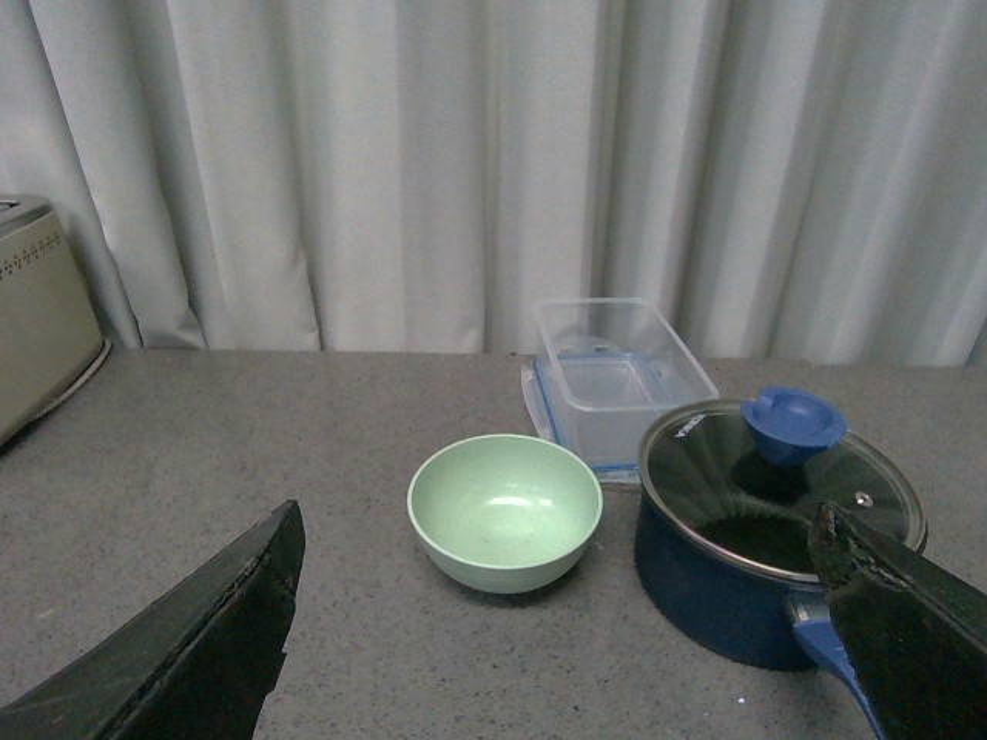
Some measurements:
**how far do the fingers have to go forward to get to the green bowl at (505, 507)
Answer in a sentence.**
In the gripper's forward direction, the gap from the tips to the green bowl at (505, 507) measures 28.6 cm.

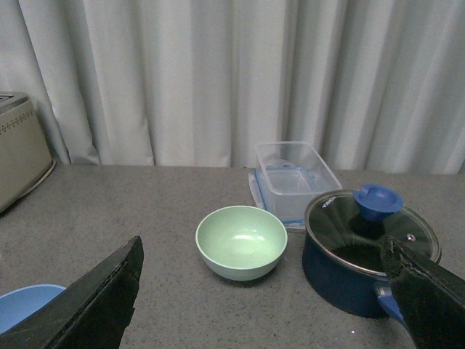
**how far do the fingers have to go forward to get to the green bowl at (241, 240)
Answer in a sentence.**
In the gripper's forward direction, the gap from the tips to the green bowl at (241, 240) measures 28.6 cm.

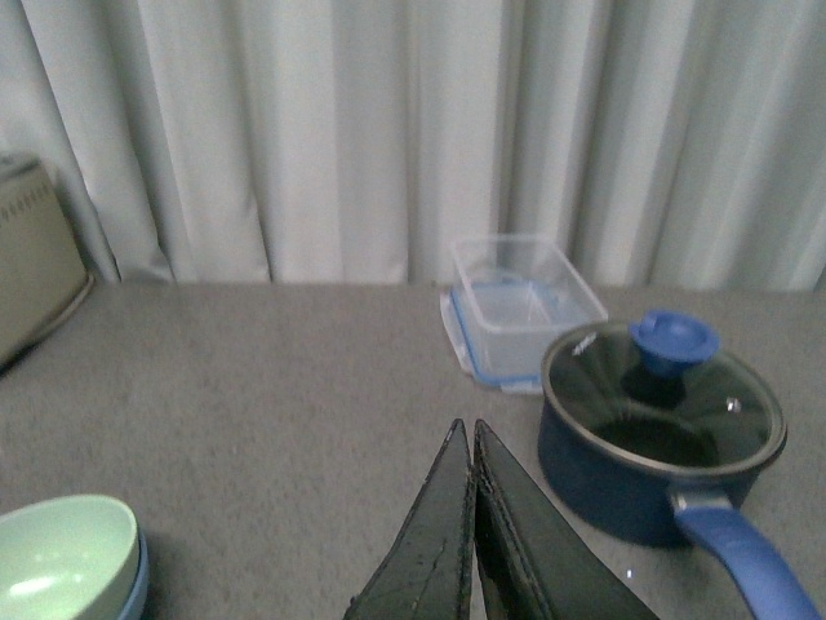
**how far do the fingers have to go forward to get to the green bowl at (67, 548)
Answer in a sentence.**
In the gripper's forward direction, the gap from the tips to the green bowl at (67, 548) measures 13.7 cm.

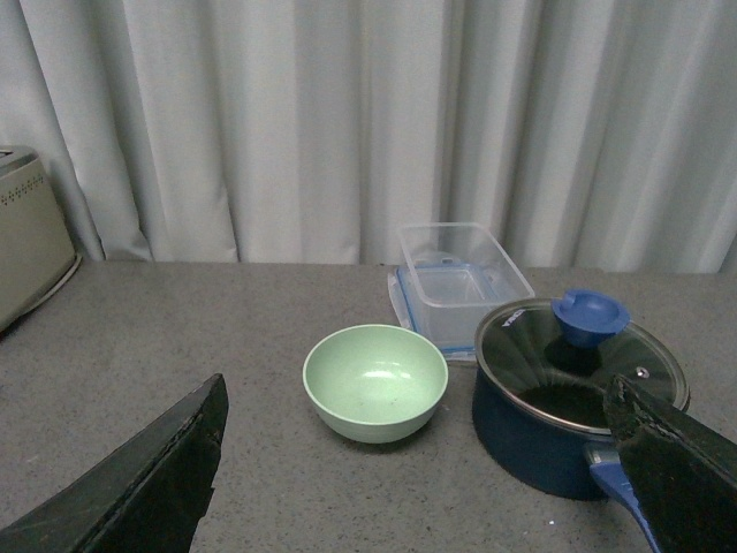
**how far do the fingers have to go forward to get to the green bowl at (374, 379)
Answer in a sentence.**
In the gripper's forward direction, the gap from the tips to the green bowl at (374, 379) measures 28.6 cm.

